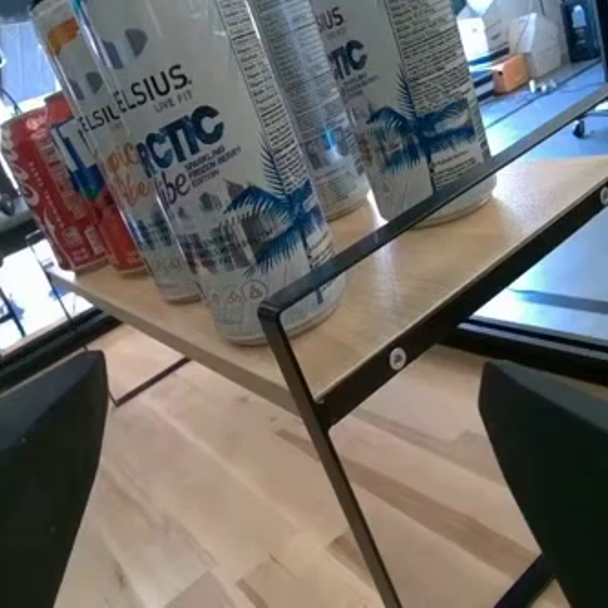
Along the tool axis, the silver-white cans at (225, 154) sits beyond the tool tip by thirteen centimetres.
Aiming the tool tip at the silver-white cans at (225, 154) without moving forward requires two centimetres left and two centimetres up.
